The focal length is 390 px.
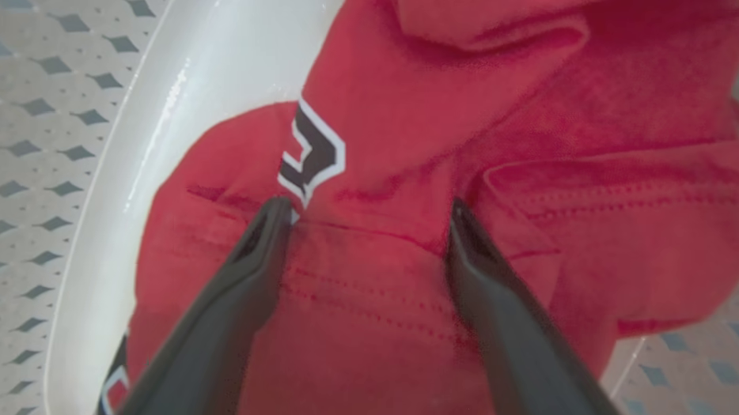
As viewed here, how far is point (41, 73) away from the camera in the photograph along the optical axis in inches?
4.32

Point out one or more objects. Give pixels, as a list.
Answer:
- white-and-black letter (311,150)
- red jersey (385,107)

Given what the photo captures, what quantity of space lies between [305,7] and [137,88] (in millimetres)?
66

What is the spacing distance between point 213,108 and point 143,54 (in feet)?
0.09

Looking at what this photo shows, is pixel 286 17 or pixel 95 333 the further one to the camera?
pixel 95 333

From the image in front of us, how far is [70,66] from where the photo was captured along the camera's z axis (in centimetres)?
11.6

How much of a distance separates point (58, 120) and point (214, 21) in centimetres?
6.0

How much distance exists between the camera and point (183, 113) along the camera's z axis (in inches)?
5.56

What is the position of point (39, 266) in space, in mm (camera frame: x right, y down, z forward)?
(-116, 21, 136)

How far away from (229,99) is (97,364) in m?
0.12

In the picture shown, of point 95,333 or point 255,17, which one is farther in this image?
point 95,333

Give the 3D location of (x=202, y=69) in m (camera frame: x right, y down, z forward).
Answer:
(-0.060, -0.050, 0.137)

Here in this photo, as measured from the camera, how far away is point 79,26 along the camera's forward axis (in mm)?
112

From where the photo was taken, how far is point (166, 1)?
0.12 meters

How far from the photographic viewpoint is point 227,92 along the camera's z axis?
0.449ft

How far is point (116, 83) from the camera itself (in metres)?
0.13

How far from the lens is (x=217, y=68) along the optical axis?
13.6 cm
